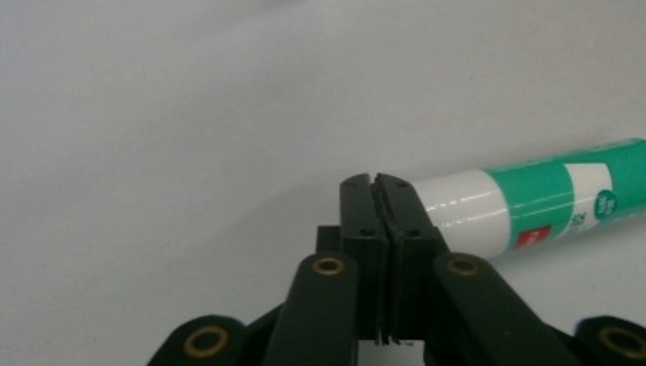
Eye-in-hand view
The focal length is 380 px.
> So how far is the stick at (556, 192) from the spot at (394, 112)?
Estimated: 6.1 centimeters.
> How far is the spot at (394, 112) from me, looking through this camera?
Looks like 14.2 centimeters.
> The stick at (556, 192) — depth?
11.1 centimeters or so.
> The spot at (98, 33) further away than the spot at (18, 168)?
Yes
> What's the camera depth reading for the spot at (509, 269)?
Maybe 11.7 centimeters.
